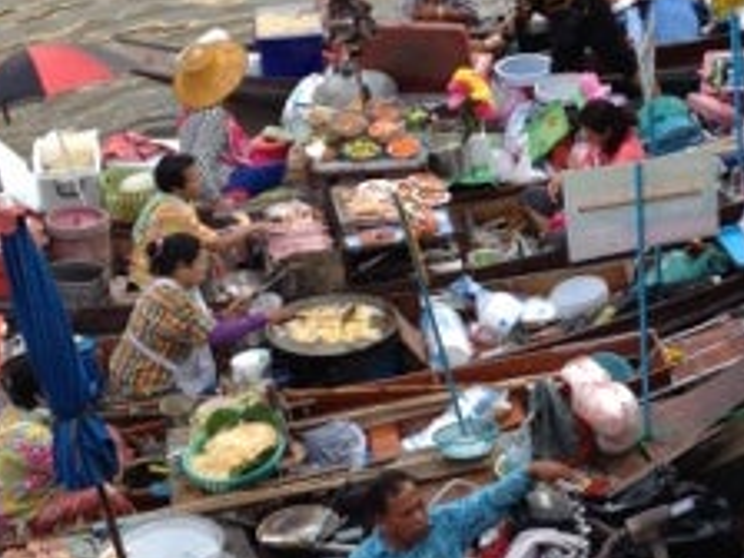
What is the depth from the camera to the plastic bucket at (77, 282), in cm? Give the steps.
Edges: (56, 285), (109, 285)
Real span across the view ≈ 30.6 cm
Apparent span = 109 - 56 = 53 px
Focal length ≈ 1860 px
Distance = focal length * real span / apparent span = 1860 * 30.6 / 53 = 1073.9 cm
